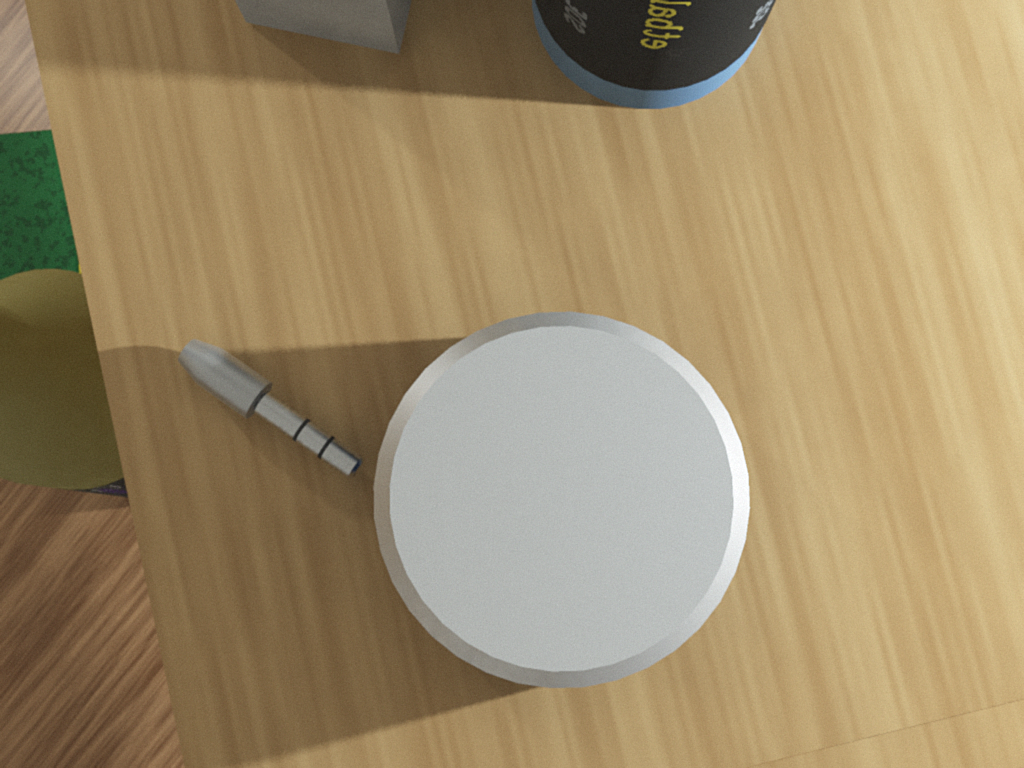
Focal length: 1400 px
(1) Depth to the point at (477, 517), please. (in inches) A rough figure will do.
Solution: 12 in
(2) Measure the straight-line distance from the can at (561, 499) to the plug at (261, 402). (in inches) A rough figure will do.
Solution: 3 in
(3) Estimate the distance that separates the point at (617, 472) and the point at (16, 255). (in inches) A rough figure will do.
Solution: 17 in
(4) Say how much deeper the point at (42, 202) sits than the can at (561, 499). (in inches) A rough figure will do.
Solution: 14 in
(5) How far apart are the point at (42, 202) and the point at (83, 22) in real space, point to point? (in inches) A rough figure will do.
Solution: 12 in
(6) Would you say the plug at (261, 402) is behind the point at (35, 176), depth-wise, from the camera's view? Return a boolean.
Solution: false
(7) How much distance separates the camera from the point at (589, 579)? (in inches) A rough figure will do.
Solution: 12 in
